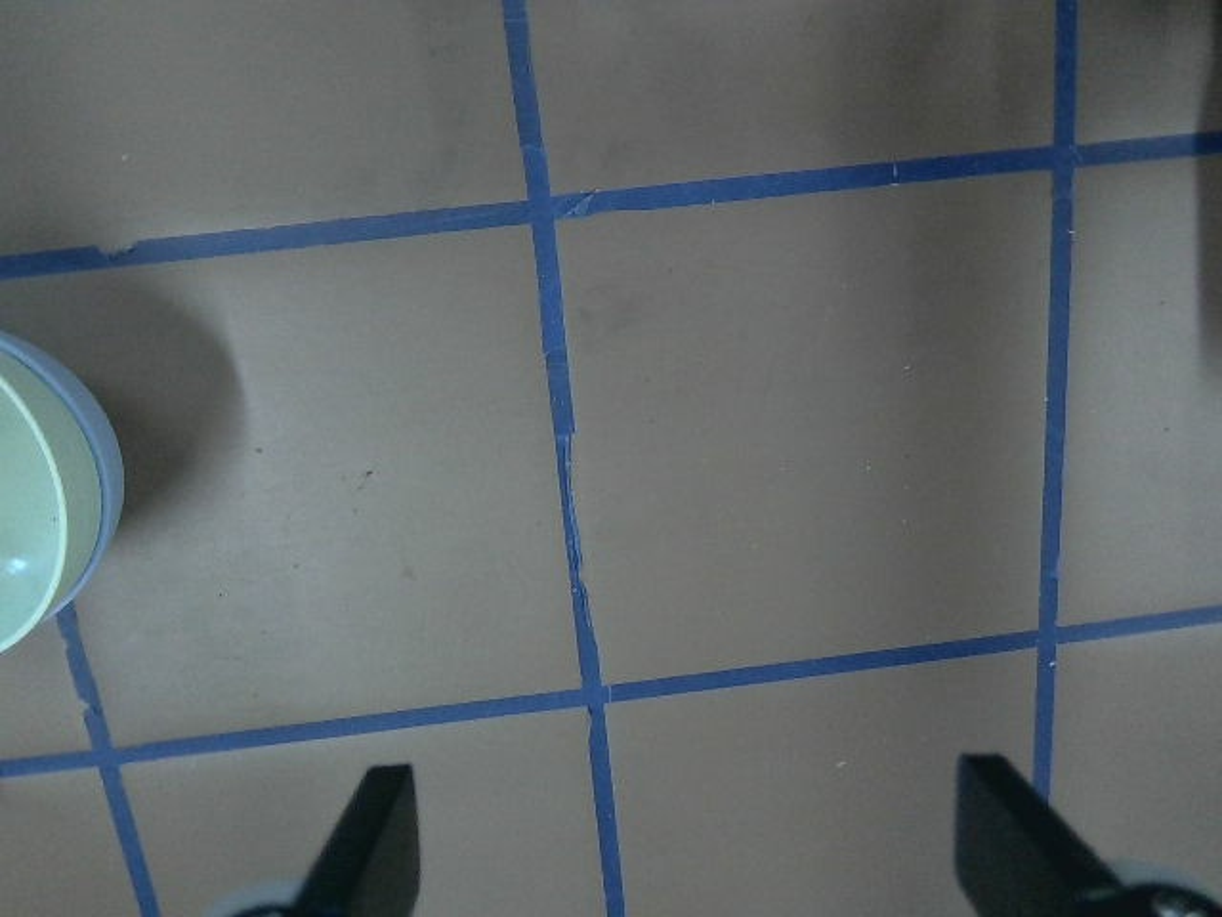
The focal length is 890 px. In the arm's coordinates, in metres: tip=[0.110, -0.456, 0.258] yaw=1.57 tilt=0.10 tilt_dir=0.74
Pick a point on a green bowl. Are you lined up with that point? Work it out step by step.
Green bowl: pixel (62, 524)
Going straight down, the gripper lands at: (603, 479)
Offset right in the image ≈ -0.207 m
Offset up in the image ≈ 0.007 m (as if seen from straight overhead; perspective puts the point's pixel below the landing spot)
Image right, in the arm's axes = (cos(yaw), sin(yaw)) = (cos(1.57), sin(1.57)) = (0.001, 1.000)
Image up, in the arm's axes = (-sin(yaw), cos(yaw)) = (-1.000, 0.001)
Move = offset right · image right + offset up · image up = -0.207 · (0.001, 1.000) + 0.007 · (-1.000, 0.001) = (-0.007, -0.207) m
New position = tip + move = (0.110, -0.456) + (-0.007, -0.207) = (0.103, -0.663) m
Distance to move = √((-0.007)² + (-0.207)²) = 0.207 m
Lined up (within 0.02 m)? 0.207 ≥ 0.02, so no
